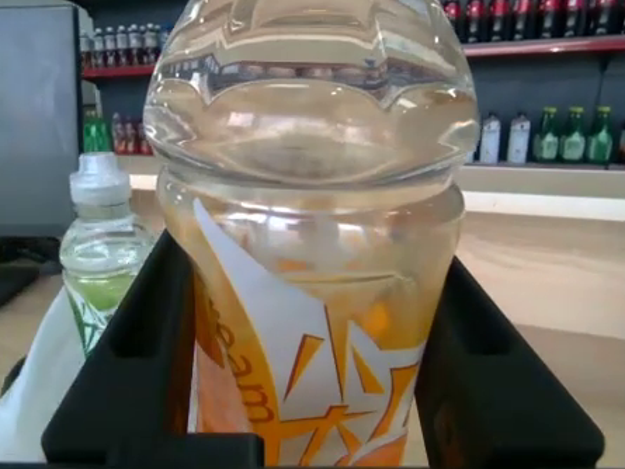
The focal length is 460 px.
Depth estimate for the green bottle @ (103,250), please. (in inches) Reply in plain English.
The range from the camera to the green bottle @ (103,250) is 11.4 inches.

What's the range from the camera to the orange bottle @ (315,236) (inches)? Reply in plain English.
Measured from the camera, the orange bottle @ (315,236) is 3.3 inches away.

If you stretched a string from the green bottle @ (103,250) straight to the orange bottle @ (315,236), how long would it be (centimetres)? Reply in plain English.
The direct distance between the green bottle @ (103,250) and the orange bottle @ (315,236) works out to 24.7 centimetres.

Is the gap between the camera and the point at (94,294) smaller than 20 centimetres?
No

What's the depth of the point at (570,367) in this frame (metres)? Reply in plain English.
The point at (570,367) lies at roughly 0.478 metres from the camera.

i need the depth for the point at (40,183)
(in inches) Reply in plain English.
The distance between the lens and the point at (40,183) is 21.4 inches.

